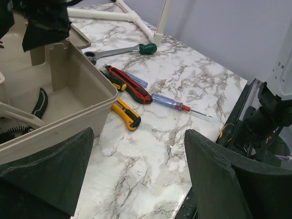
Prompt: Sideways distance, fingertips to the box at (x=75, y=96)?
a) left by 0.146m b) right by 0.146m
Response: a)

Prompt: How far off is the blue-and-red screwdriver at (x=173, y=103) from whoever took this picture?
a) 0.773m b) 0.451m c) 1.325m
Response: b)

Prompt: Which direction, left or right, aligns the end effector with the red knife at (x=130, y=84)?
a) right b) left
Response: b)

Prompt: What advance is still needed to bring the fingertips level with the red knife at (x=130, y=84)?
a) 0.257m b) 0.416m
Response: a)

Prompt: distance gripper fingertips→the yellow knife at (x=127, y=114)?
a) 1.002m b) 0.482m c) 0.232m
Response: c)

Prompt: How far does the hand have to reach forward to get level with the box at (x=75, y=96)?
a) 0.187m b) 0.097m
Response: a)

Prompt: In the left-right direction, how far is the blue-and-red screwdriver at (x=173, y=103) from the fingers?
a) right by 0.073m b) left by 0.073m
Response: a)

